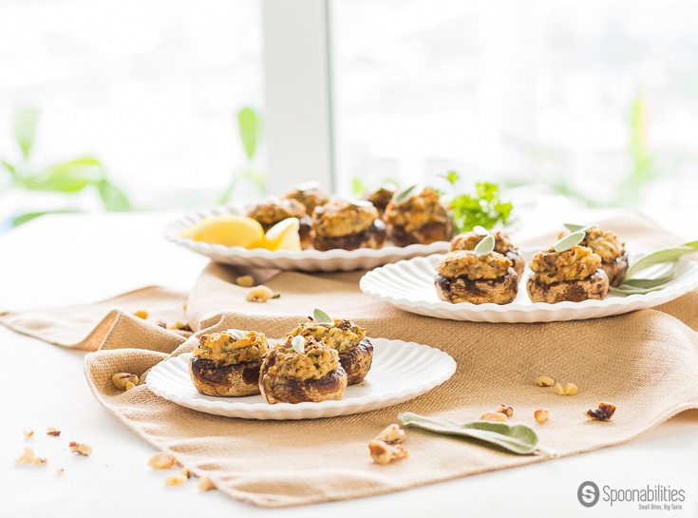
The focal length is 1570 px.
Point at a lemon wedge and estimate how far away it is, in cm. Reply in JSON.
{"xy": [227, 231], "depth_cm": 119.8}
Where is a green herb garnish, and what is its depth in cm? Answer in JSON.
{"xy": [479, 432], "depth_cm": 81.5}
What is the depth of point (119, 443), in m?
0.844
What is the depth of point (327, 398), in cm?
84.1
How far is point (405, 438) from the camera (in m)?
0.818
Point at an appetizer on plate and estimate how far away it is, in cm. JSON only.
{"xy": [301, 373], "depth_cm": 83.6}
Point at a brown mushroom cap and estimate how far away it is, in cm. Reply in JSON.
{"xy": [478, 289], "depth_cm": 97.1}
